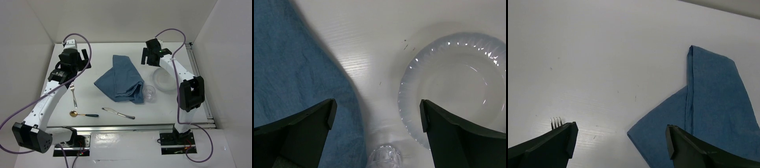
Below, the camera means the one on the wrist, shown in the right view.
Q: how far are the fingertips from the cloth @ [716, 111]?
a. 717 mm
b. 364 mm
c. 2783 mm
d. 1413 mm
b
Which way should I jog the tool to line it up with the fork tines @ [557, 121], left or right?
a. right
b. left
b
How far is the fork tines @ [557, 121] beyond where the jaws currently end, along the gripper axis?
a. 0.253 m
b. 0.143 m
b
